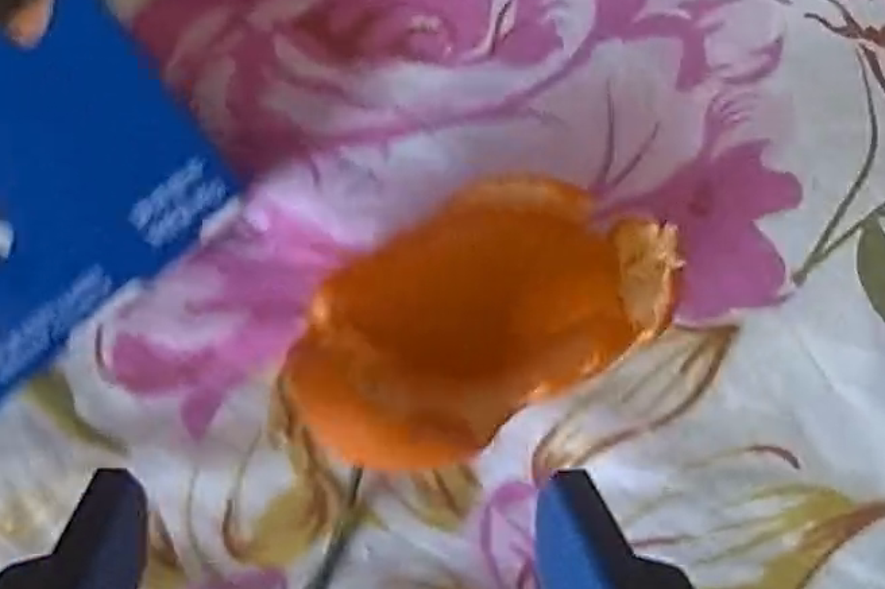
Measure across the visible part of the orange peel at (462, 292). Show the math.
Real size ≈ 3.8 cm
Edges: (416, 222), (537, 404)
Size in pixels = √((537 − 416)² + (404 − 222)²) = 219 px
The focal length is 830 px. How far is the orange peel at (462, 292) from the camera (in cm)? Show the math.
Depth = focal length × real size ÷ size in pixels = 830 × 3.8 ÷ 219 = 14.4 cm
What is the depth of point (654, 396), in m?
0.16
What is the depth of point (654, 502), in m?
0.15
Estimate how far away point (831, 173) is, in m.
0.17
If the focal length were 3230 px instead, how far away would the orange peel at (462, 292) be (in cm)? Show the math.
Depth = focal length × real size ÷ size in pixels = 3230 × 3.8 ÷ 219 = 56.0 cm
